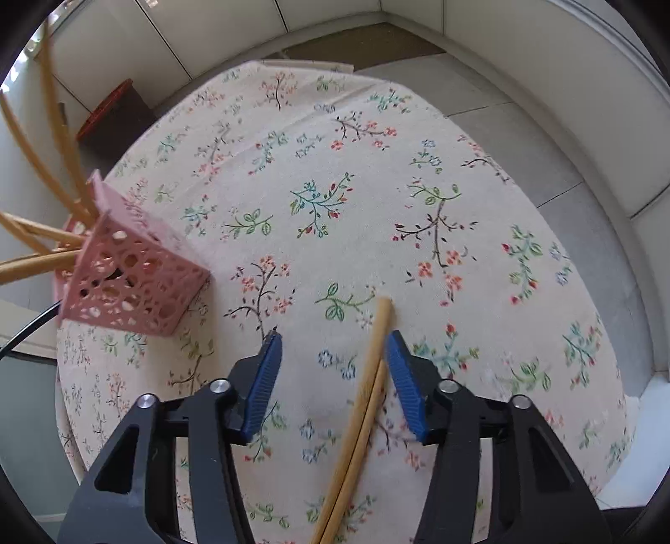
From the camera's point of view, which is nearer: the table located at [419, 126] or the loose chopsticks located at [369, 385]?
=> The loose chopsticks
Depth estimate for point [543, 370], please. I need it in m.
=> Approximately 0.115 meters
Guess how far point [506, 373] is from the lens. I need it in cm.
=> Approximately 12.1 centimeters
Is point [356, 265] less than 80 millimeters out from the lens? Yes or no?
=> No
